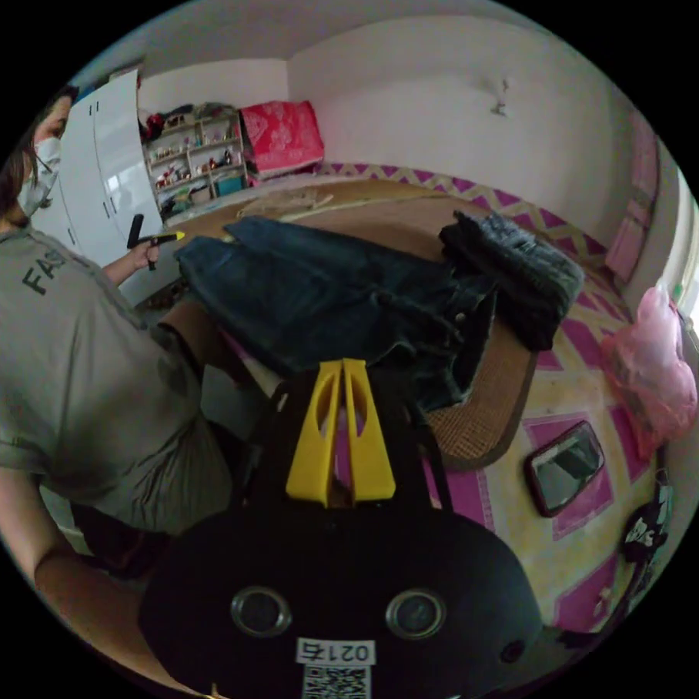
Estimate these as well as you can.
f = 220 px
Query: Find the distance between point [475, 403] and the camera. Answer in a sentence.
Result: The distance from the camera to point [475, 403] is 36.1 cm.
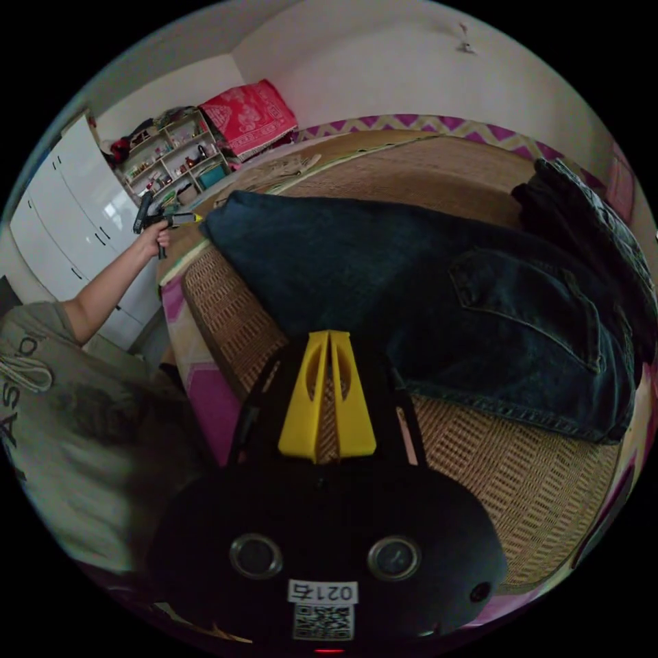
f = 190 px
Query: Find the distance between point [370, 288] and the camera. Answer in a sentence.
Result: The distance from the camera to point [370, 288] is 27.2 cm.
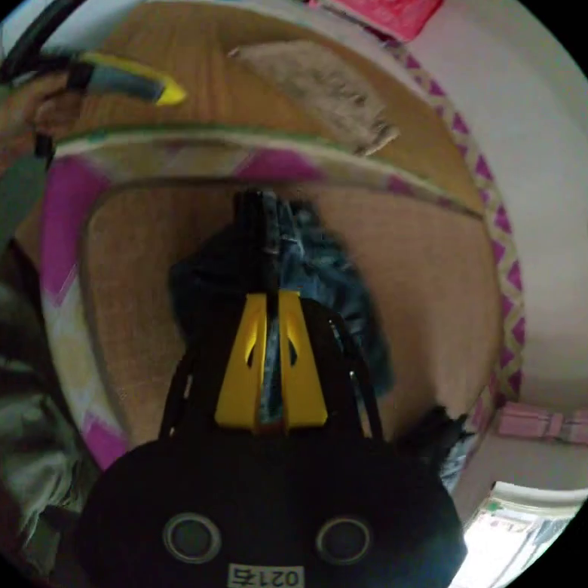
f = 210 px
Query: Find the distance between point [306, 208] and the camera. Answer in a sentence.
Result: The distance from the camera to point [306, 208] is 41.3 cm.
